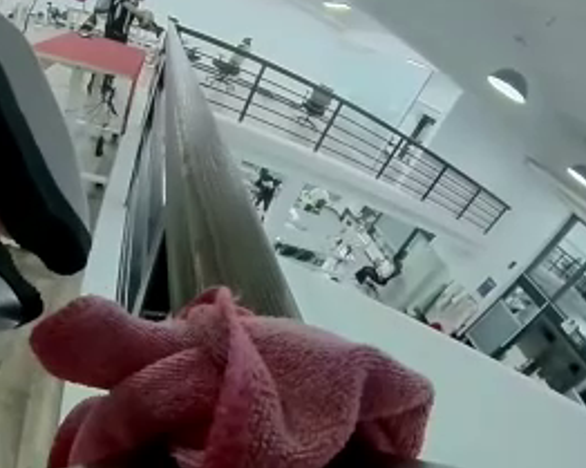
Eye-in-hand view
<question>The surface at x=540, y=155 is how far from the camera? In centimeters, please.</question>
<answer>651.7</answer>
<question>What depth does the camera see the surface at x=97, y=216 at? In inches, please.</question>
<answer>71.7</answer>
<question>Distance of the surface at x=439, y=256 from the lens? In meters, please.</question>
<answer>8.356</answer>
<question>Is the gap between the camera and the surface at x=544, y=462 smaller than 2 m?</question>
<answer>Yep</answer>
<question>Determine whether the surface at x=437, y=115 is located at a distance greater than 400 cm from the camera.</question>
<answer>Yep</answer>
